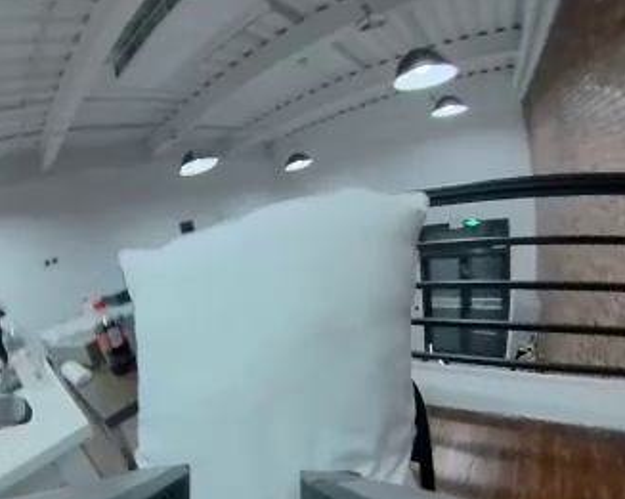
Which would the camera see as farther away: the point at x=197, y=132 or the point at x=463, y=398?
the point at x=197, y=132

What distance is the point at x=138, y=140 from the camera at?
4.59 m

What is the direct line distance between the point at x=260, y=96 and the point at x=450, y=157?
3.45 m

